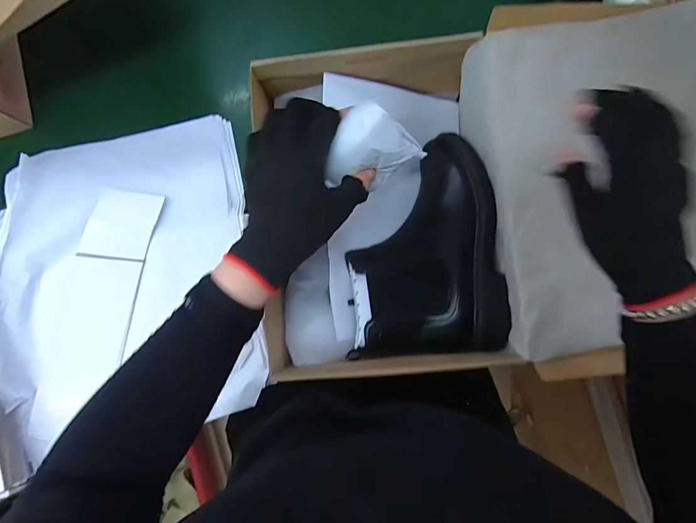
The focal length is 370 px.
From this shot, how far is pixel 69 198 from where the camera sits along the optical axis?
0.533m

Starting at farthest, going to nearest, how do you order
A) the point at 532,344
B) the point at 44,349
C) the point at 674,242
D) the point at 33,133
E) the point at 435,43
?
the point at 33,133
the point at 44,349
the point at 435,43
the point at 532,344
the point at 674,242

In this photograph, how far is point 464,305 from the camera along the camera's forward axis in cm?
38.5

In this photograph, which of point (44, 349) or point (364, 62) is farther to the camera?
point (44, 349)

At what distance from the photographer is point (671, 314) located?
260mm

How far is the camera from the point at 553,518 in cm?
24.5

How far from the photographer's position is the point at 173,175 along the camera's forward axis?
1.769ft

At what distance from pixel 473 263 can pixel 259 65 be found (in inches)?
12.53

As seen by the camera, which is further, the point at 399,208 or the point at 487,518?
the point at 399,208

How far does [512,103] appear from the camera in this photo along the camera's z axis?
37.9 centimetres

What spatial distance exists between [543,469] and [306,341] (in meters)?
0.236

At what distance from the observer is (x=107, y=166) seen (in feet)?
1.790

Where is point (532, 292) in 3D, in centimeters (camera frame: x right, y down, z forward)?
(17.8, 3.0, 35.4)

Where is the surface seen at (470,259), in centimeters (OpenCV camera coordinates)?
(13.0, -0.2, 39.2)

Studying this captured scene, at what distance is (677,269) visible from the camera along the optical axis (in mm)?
267

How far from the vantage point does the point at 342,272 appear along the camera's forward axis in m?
0.421

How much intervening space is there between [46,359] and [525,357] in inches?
24.00

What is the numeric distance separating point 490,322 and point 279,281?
228 millimetres

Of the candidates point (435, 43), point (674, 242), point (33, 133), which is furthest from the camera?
point (33, 133)

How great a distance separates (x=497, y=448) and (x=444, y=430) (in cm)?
4.5

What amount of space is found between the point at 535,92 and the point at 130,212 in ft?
1.775

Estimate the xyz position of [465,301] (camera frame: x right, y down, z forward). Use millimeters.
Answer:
(123, 42, 385)
